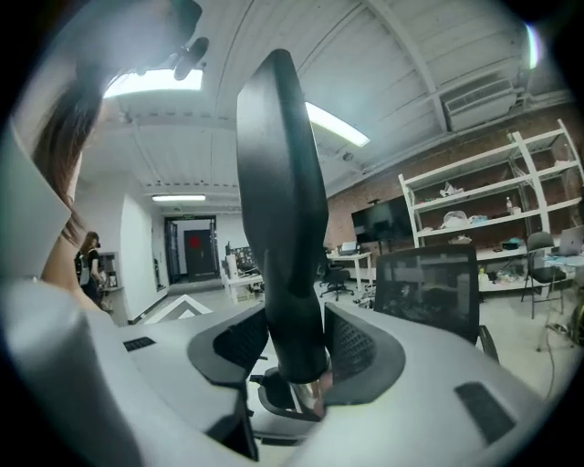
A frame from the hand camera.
- the spot at pixel [377, 240] depth estimate: 2.64 metres
- farther from camera (the spot at pixel [393, 301] vs the spot at pixel [194, 136]): The spot at pixel [194, 136]
- Euclidean distance the spot at pixel [377, 240] to the spot at pixel [404, 197]: 1.01 metres
- lens-to-spot at pixel [336, 147] distance: 2.50 metres
- range offset the spot at pixel [376, 211] behind the spot at pixel [404, 197]: 0.52 metres
- dist the spot at pixel [376, 211] to the spot at pixel [194, 136]: 3.57 metres
- real distance the spot at pixel [336, 147] to the spot at pixel [393, 301]: 2.93 metres
